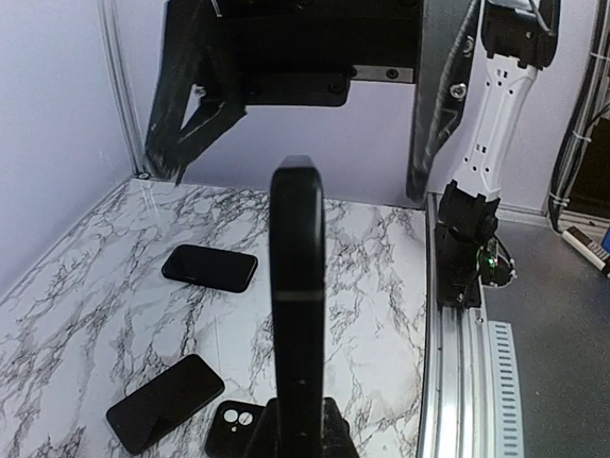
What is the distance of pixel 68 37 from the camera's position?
0.569 meters

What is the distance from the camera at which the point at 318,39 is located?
141 mm

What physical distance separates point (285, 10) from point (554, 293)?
59.3 cm

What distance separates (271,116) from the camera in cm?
72.6

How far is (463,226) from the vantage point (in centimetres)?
47.2

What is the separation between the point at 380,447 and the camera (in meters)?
0.336

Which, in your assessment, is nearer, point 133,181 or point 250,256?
point 250,256

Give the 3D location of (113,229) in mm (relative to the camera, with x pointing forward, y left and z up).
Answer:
(658, 389, 0)

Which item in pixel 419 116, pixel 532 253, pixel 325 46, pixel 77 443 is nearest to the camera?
pixel 419 116

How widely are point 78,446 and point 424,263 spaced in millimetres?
568

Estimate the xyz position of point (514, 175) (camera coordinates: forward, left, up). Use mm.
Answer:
(653, -435, 109)

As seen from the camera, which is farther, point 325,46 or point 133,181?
point 133,181

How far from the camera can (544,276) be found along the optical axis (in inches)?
20.82

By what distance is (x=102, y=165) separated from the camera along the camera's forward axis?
0.759 meters

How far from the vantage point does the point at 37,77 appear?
52.3cm

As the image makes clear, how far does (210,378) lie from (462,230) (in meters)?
0.388

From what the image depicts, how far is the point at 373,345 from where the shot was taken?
0.445 meters

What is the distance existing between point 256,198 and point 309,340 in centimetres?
68.7

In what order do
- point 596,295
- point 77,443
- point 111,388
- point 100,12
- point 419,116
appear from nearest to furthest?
point 419,116 → point 77,443 → point 111,388 → point 596,295 → point 100,12

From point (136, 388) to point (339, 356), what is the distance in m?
0.264

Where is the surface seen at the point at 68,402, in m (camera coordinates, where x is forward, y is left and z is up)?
(0.362, 0.309, -0.228)

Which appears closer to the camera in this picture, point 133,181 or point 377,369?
point 377,369

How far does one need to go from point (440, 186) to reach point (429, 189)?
0.081 ft
